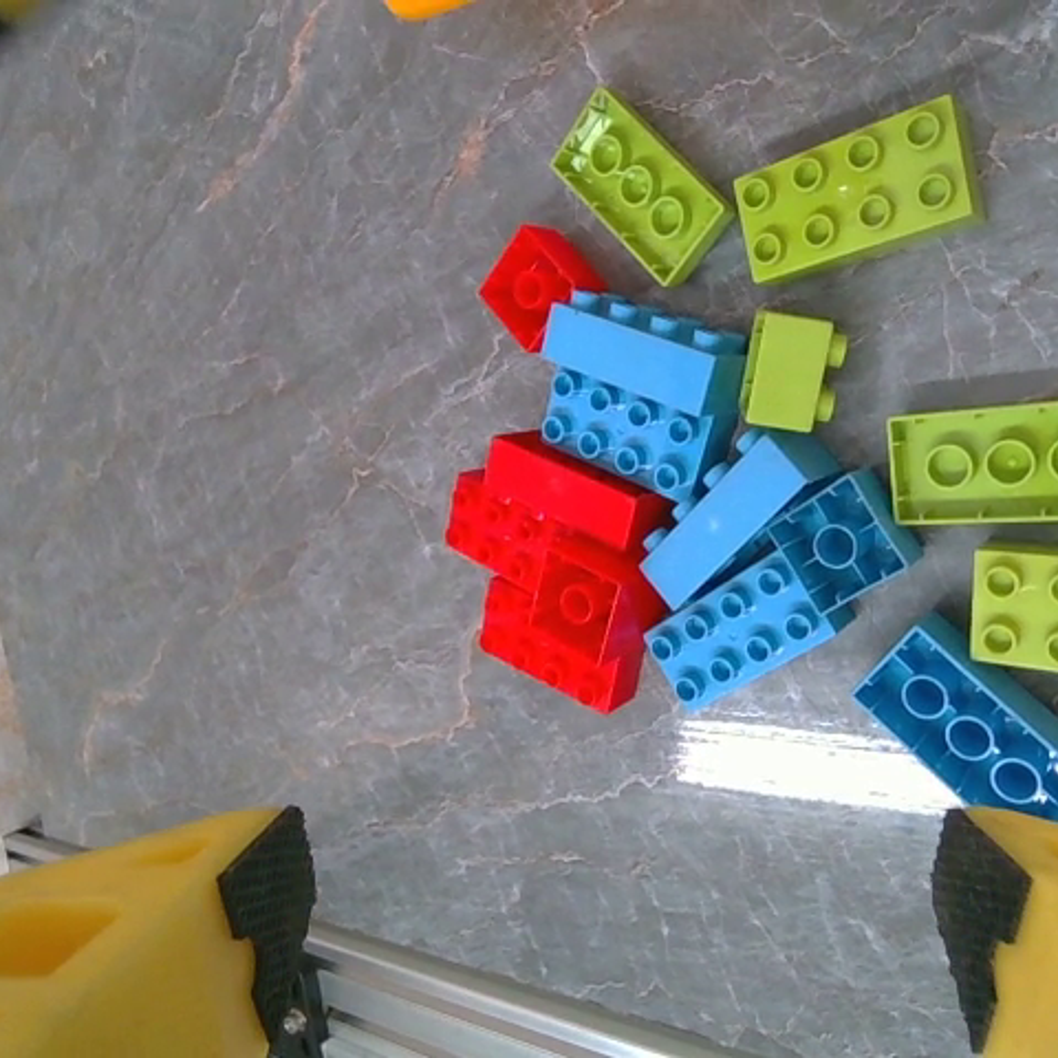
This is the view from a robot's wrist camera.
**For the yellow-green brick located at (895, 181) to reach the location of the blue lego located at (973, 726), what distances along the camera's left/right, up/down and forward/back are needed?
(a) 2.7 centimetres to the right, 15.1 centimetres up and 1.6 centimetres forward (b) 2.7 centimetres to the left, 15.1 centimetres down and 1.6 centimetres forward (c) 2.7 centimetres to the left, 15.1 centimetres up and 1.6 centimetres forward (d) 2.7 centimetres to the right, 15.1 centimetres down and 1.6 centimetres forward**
(d)

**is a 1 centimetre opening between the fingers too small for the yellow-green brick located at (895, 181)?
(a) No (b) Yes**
(b)

